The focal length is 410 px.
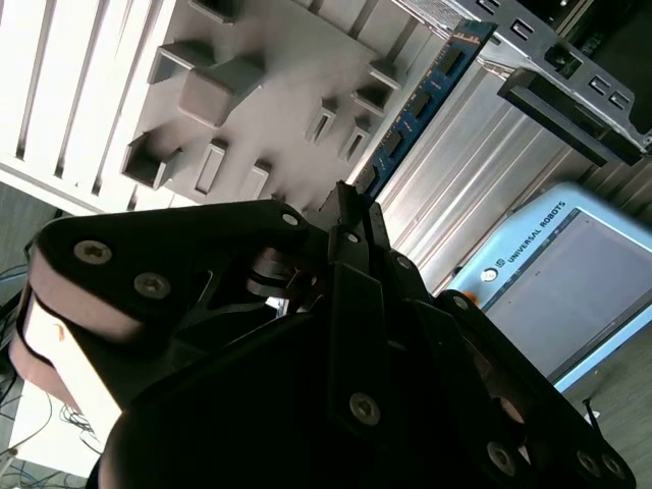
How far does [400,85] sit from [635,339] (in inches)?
71.79

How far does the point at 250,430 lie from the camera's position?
62 millimetres

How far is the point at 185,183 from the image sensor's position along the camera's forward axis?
0.419m

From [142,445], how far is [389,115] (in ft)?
1.220

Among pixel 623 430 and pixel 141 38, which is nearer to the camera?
pixel 141 38

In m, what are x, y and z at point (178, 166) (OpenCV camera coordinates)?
(-0.148, -0.076, 0.410)

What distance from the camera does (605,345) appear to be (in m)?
0.503

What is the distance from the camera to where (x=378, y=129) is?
1.280ft

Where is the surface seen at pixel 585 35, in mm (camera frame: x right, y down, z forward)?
(218, -173, 334)

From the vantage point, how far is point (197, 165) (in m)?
0.408

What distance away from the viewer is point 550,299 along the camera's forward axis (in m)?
0.458

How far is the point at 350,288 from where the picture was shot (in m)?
0.097

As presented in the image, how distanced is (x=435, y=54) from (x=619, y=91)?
0.179 meters

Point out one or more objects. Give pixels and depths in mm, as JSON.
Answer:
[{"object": "light-blue teach pendant", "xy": [571, 285], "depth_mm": 449}, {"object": "case", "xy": [571, 87], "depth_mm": 211}]

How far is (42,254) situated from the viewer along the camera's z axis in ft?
0.234

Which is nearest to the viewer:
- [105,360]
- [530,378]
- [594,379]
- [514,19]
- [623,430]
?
[105,360]

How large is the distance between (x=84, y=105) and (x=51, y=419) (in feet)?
6.103

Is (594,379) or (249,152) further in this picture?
(594,379)
